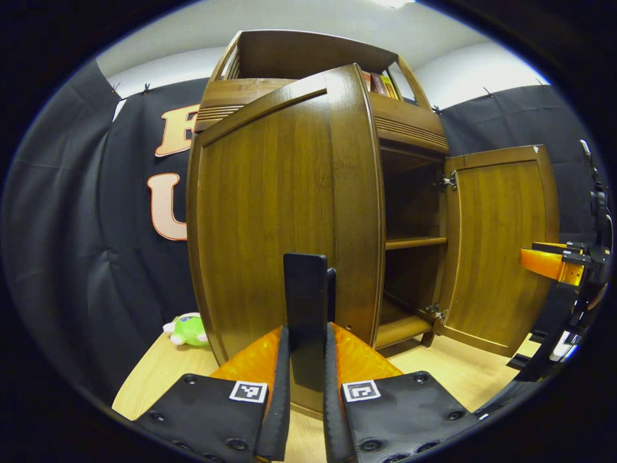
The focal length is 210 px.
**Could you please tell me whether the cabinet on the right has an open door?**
Yes, it does.

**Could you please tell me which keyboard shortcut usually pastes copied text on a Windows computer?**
Ctrl + V

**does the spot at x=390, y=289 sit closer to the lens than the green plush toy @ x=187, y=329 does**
no

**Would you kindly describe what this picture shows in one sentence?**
A fisheye view shows a gripper with black and orange parts in front of a brown wooden cabinet with open doors, with dark curtains behind it and a green and white toy on the left.

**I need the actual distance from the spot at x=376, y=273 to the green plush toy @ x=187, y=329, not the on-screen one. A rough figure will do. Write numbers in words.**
sixty-six centimetres

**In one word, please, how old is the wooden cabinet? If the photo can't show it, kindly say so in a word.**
Unknown

